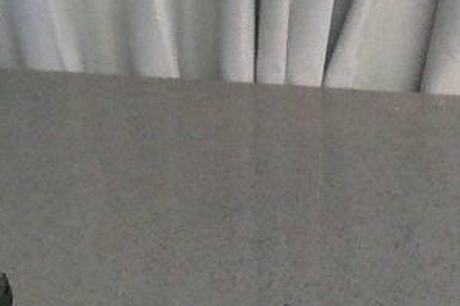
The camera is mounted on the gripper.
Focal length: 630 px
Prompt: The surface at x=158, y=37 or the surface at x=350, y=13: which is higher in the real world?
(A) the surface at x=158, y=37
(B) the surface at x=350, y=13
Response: (B)

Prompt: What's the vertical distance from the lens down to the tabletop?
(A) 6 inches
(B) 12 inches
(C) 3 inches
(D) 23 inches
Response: (B)

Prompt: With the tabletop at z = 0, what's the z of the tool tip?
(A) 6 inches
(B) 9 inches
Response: (B)

